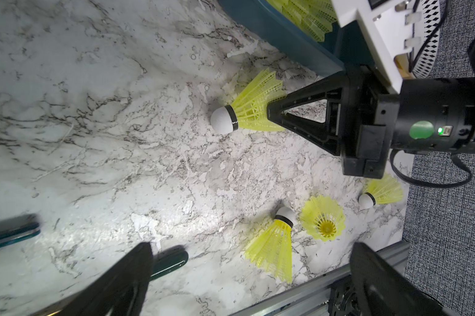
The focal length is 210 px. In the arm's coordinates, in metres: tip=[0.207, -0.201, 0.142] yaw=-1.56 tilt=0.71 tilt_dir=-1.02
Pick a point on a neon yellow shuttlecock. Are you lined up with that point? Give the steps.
Neon yellow shuttlecock: at (322, 217)
Going straight down, the gripper lands at: (166, 176)
Error right in the picture ≈ 0.222 m
Error up in the picture ≈ -0.096 m
Picture right, in the arm's axes = (cos(yaw), sin(yaw)) = (cos(-1.56), sin(-1.56)) = (0.011, -1.000)
Picture up, in the arm's axes = (-sin(yaw), cos(yaw)) = (1.000, 0.011)
Move = error right × picture right + error up × picture up = 0.222 × (0.011, -1.000) + (-0.096) × (1.000, 0.011) = (-0.094, -0.223) m
Target = tip + move = (0.207, -0.201) + (-0.094, -0.223) = (0.113, -0.424) m
Distance to move = √((-0.094)² + (-0.223)²) = 0.242 m
Lined up (within 0.02 m)? 0.242 ≥ 0.02, so no
